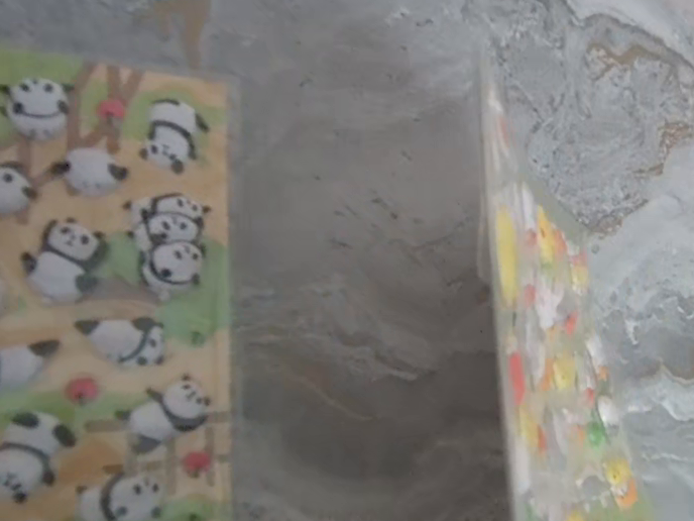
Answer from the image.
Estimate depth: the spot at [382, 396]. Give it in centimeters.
Maybe 14 centimeters.

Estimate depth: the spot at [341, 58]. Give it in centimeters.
Roughly 16 centimeters from the viewpoint.

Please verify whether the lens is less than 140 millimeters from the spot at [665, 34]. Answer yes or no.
No.

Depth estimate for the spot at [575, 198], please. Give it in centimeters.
The camera is 18 centimeters from the spot at [575, 198].

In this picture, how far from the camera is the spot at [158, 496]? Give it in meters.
The camera is 0.13 meters from the spot at [158, 496].

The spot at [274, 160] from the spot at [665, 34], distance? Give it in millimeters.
Around 136 millimeters, point to point.

